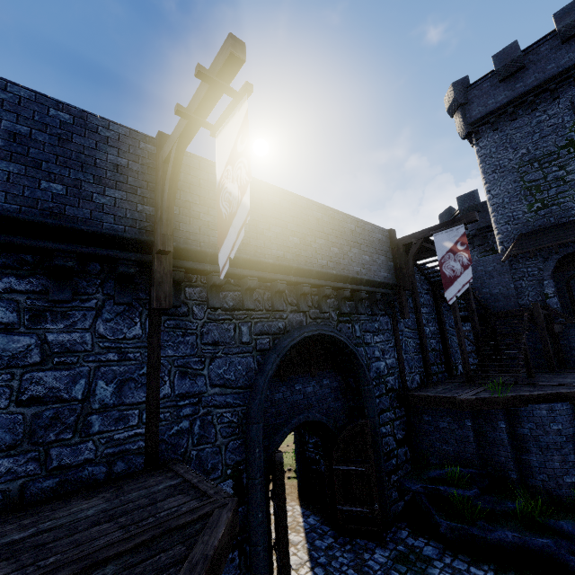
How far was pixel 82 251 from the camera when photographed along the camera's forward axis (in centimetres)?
524

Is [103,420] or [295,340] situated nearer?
[103,420]

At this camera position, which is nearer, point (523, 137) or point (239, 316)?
point (239, 316)

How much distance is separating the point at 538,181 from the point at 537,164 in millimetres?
1059

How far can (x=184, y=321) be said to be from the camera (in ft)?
21.8

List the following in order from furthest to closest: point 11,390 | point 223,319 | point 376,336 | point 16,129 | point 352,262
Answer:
point 376,336 > point 352,262 > point 223,319 > point 16,129 > point 11,390

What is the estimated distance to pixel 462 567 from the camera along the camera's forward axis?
293 inches

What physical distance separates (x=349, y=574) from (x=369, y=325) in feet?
24.2

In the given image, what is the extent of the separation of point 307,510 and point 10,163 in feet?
44.0

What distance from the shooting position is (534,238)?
659 inches

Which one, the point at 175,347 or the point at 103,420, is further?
the point at 175,347

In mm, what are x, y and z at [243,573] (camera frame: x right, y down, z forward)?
(-975, 6275, 6305)

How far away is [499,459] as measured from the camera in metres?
9.53

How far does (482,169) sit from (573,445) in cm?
1726

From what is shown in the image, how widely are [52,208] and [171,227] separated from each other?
1929 millimetres

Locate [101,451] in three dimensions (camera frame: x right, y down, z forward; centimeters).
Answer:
(-334, 294, 515)

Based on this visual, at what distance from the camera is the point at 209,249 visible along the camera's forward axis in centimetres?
684

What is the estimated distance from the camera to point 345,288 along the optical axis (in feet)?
33.5

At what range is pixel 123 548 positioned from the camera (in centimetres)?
316

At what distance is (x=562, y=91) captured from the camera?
54.4 ft

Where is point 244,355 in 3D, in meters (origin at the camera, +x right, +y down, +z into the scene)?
(-1.11, 1.76, 7.47)

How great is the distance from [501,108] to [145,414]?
2533 centimetres

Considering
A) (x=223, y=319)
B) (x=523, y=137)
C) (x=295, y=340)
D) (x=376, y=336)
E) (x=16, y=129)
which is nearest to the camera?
(x=16, y=129)
